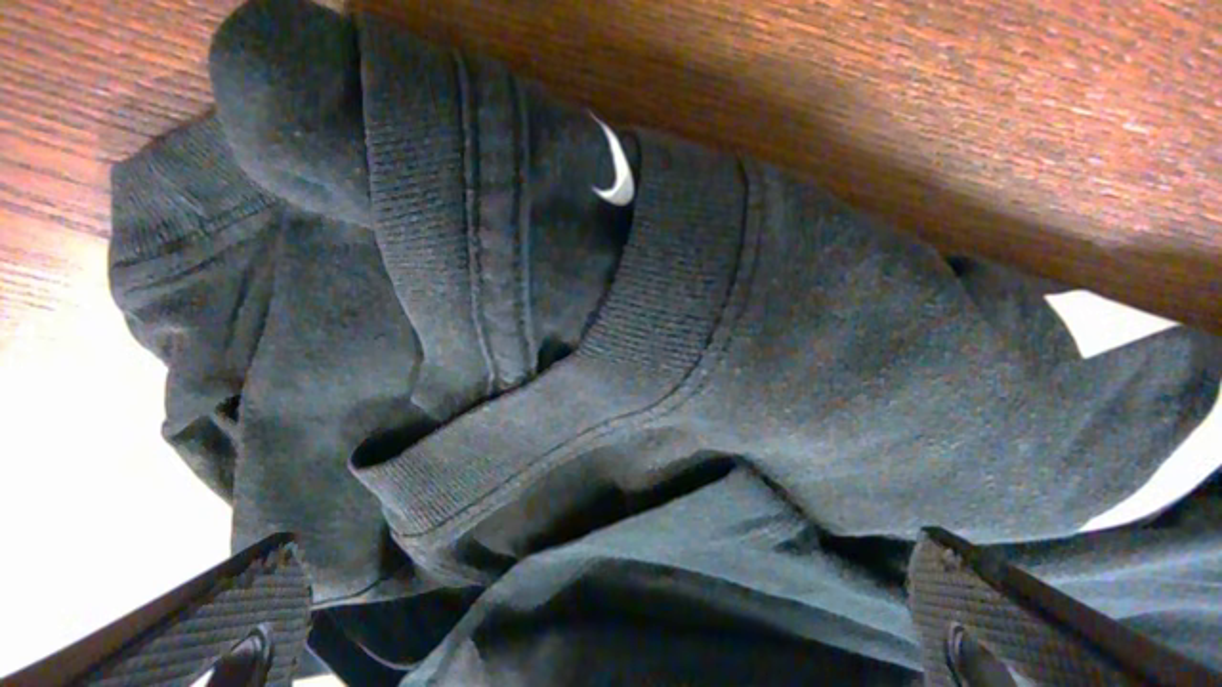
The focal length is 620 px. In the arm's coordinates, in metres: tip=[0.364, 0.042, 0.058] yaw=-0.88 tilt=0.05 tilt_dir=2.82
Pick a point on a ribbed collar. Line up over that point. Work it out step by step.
Ribbed collar: at (571, 382)
Spot straight below the gripper: (616, 429)
Gap right in the picture: about -0.008 m
Gap up in the picture: about 0.012 m
Picture right, in the arm's axes = (cos(yaw), sin(yaw)) = (cos(-0.88), sin(-0.88)) = (0.637, -0.771)
Picture up, in the arm's axes = (-sin(yaw), cos(yaw)) = (0.771, 0.637)
Move = gap right * picture right + gap up * picture up = -0.008 * (0.637, -0.771) + 0.012 * (0.771, 0.637) = (0.004, 0.014) m
Goal = tip + move = (0.364, 0.042) + (0.004, 0.014) = (0.368, 0.056) m
Length of the move = sqrt(0.004^2 + 0.014^2) = 0.015 m
Lined up before the move (within 0.02 m)? 0.015 < 0.02, so yes
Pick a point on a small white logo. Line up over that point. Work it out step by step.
Small white logo: at (621, 187)
Spot straight below the gripper: (616, 429)
Gap right in the picture: about 0.000 m
Gap up in the picture: about 0.048 m
Picture right, in the arm's axes = (cos(yaw), sin(yaw)) = (cos(-0.88), sin(-0.88)) = (0.637, -0.771)
Picture up, in the arm's axes = (-sin(yaw), cos(yaw)) = (0.771, 0.637)
Move = gap right * picture right + gap up * picture up = 0.000 * (0.637, -0.771) + 0.048 * (0.771, 0.637) = (0.037, 0.031) m
Goal = tip + move = (0.364, 0.042) + (0.037, 0.031) = (0.401, 0.073) m
Length of the move = sqrt(0.037^2 + 0.031^2) = 0.048 m
Lined up before the move (within 0.02 m)? 0.048 >= 0.02, so no
